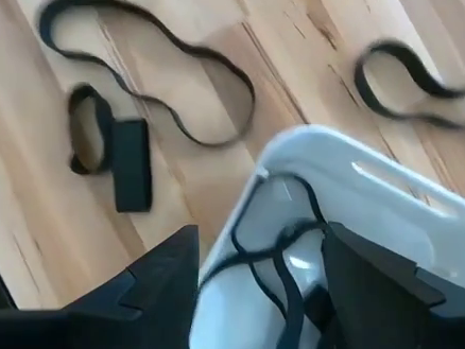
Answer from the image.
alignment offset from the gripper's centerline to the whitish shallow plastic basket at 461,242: 13.4 cm right, then 5.8 cm down
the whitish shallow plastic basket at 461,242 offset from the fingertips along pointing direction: 9.4 cm
